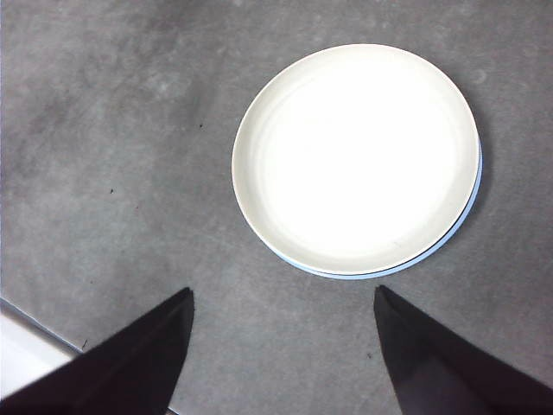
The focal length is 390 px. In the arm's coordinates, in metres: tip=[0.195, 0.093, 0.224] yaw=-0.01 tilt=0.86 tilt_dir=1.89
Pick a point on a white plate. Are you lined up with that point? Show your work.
White plate: pixel (356, 155)
Going straight down, the gripper lands at: (374, 351)
Error right in the image ≈ 0.000 m
Error up in the image ≈ 0.166 m
Image right, in the arm's axes = (cos(yaw), sin(yaw)) = (cos(-0.01), sin(-0.01)) = (1.000, -0.010)
Image up, in the arm's axes = (-sin(yaw), cos(yaw)) = (0.010, 1.000)
Move = error right × image right + error up × image up = 0.000 × (1.000, -0.010) + 0.166 × (0.010, 1.000) = (0.002, 0.166) m
Goal = tip + move = (0.195, 0.093) + (0.002, 0.166) = (0.197, 0.259) m
Length of the move = √(0.002² + 0.166²) = 0.166 m
Lined up (within 0.02 m)? 0.166 ≥ 0.02, so no
